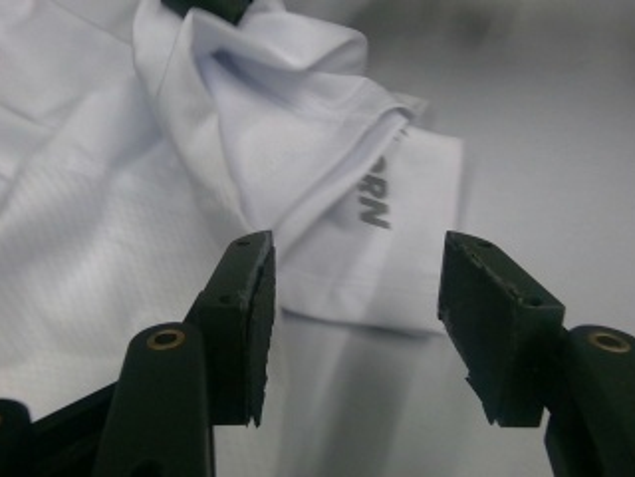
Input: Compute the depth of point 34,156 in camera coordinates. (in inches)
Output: It's about 6.8 inches away.
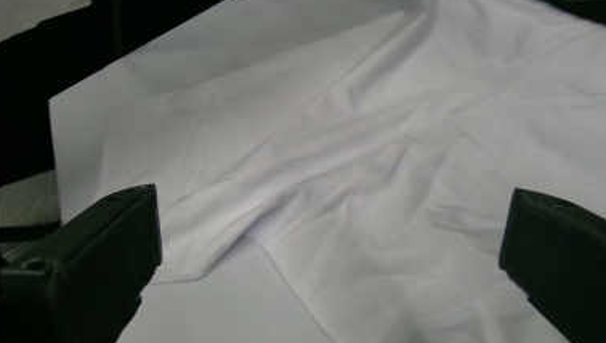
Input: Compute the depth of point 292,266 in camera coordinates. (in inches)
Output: It's about 8.1 inches away.
